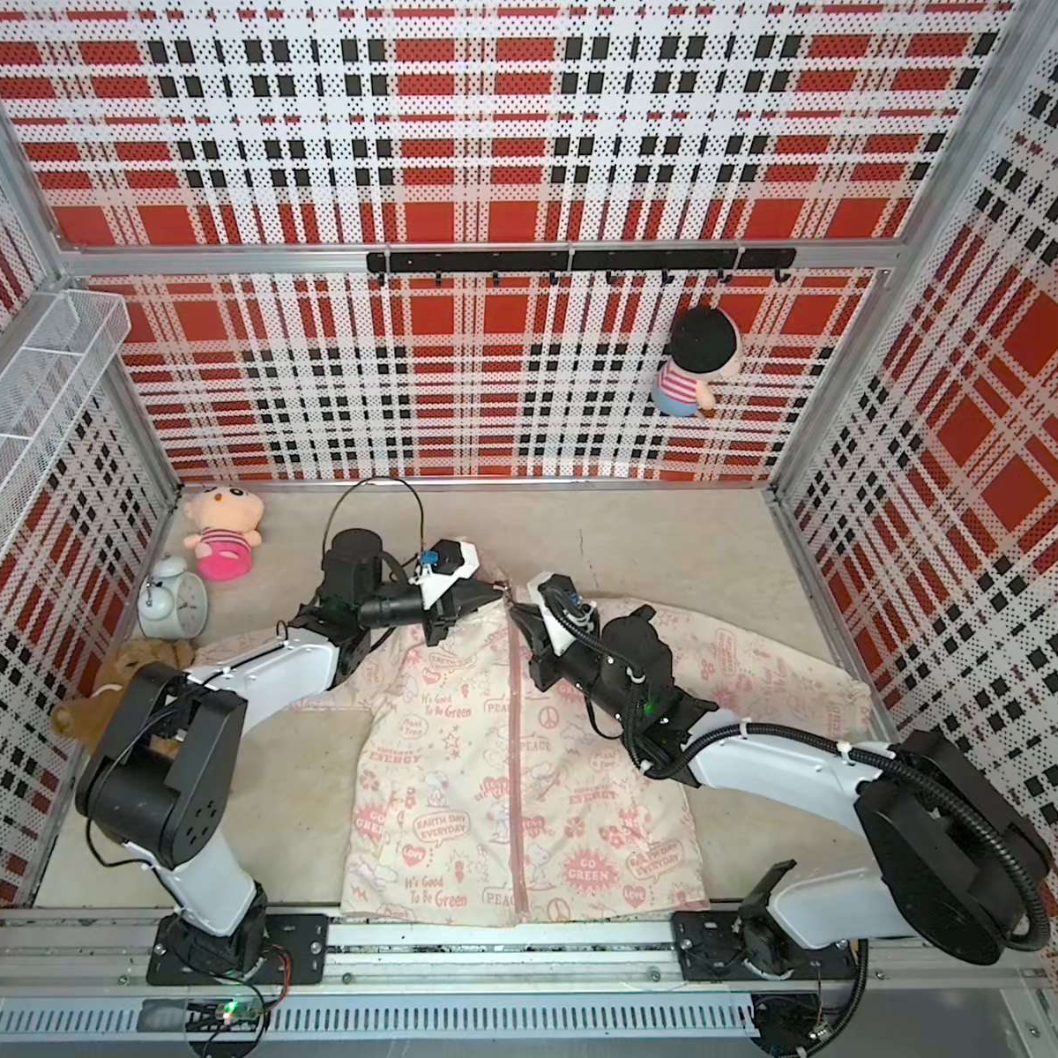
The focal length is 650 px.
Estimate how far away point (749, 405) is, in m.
1.145
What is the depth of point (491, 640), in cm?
87.5
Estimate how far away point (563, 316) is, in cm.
101.5
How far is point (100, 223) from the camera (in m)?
0.887
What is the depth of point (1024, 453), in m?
0.750
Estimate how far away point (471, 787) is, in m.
0.869
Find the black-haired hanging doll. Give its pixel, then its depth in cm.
(705, 340), 93.9 cm
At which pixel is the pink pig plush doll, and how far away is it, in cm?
(227, 521), 110.3 cm
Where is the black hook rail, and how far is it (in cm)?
(436, 261), 89.5 cm
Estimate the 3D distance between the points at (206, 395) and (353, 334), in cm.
29.3
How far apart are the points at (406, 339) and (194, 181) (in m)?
0.360
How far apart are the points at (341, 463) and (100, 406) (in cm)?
42.3
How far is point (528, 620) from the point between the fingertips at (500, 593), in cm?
5.1
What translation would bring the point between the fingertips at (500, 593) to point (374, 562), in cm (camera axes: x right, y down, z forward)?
-14.6, -4.1, -10.3
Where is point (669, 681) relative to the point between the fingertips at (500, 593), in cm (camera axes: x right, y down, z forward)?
16.5, 8.0, -14.3
